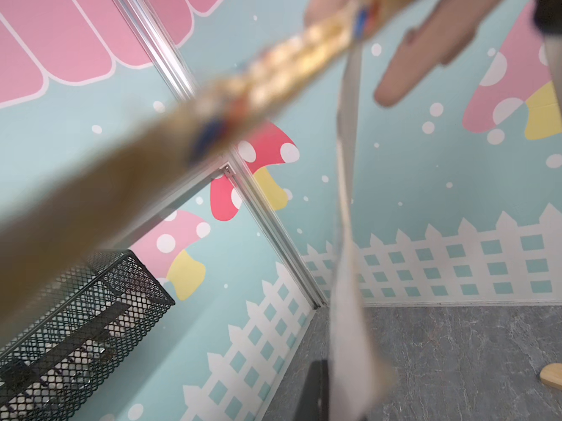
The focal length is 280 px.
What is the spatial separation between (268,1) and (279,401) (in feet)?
2.194

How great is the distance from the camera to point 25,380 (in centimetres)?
31.3

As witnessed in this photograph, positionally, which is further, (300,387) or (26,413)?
(300,387)

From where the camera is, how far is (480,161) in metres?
0.387

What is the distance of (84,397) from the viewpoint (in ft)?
0.984

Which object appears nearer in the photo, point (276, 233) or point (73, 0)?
point (73, 0)

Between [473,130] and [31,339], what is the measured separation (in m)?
0.593

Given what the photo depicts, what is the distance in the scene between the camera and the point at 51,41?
1.641ft

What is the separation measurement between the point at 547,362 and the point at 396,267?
0.937 ft

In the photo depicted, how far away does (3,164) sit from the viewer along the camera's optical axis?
44.0cm

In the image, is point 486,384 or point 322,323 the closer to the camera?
point 486,384

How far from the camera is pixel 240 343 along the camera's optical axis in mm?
615

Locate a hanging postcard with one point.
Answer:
(346, 216)

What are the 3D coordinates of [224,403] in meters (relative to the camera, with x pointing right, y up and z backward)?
(-0.105, -0.352, -0.568)

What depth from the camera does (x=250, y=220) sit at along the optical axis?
687mm

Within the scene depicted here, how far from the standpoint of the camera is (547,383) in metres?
0.323

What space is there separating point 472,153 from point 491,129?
4.0 centimetres

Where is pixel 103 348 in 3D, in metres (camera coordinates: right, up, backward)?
(-0.181, -0.137, -0.330)
